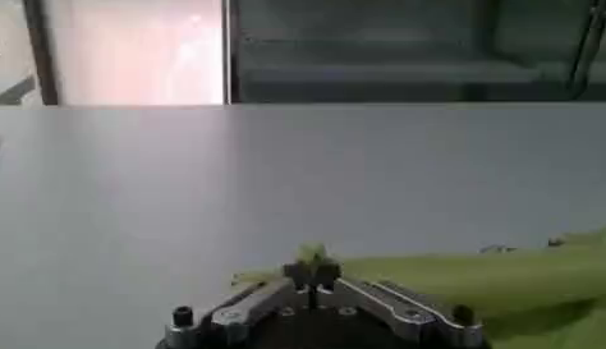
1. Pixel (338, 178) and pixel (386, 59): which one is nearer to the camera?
Pixel (338, 178), it seems.
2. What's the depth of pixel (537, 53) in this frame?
That's 1.401 m.
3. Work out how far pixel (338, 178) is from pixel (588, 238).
About 0.200 m apart.
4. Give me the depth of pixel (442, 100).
Looks like 1.654 m.
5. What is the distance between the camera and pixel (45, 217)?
Depth: 0.311 m.
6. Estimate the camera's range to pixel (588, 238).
I'd estimate 0.320 m.
